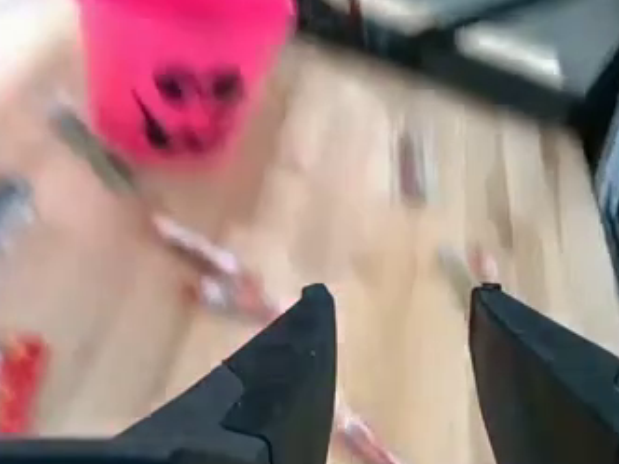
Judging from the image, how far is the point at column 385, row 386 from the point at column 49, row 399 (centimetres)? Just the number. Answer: 18.5
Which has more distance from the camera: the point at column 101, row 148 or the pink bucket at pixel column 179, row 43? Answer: point at column 101, row 148
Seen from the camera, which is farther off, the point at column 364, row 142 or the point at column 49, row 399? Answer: point at column 364, row 142
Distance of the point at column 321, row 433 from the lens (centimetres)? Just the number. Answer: 8.8
